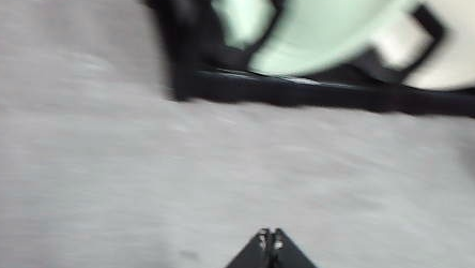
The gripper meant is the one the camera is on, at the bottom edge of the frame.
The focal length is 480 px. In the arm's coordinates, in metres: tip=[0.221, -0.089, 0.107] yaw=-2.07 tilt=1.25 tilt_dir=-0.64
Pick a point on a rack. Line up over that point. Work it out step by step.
Rack: pixel (348, 87)
Going straight down, the gripper lands: below the picture
Offset right in the picture ~ 0.093 m
Offset up in the picture ~ 0.234 m
Picture right, in the arm's axes = (cos(yaw), sin(yaw)) = (cos(-2.07), sin(-2.07)) = (-0.479, -0.878)
Picture up, in the arm's axes = (-sin(yaw), cos(yaw)) = (0.878, -0.479)
Move = offset right * picture right + offset up * picture up = 0.093 * (-0.479, -0.878) + 0.234 * (0.878, -0.479) = (0.161, -0.194) m
Goal = tip + move = (0.221, -0.089) + (0.161, -0.194) = (0.382, -0.283) m
Distance to move = sqrt(0.161**2 + (-0.194)**2) = 0.252 m
Lined up already (within 0.02 m)? 0.252 >= 0.02, so no
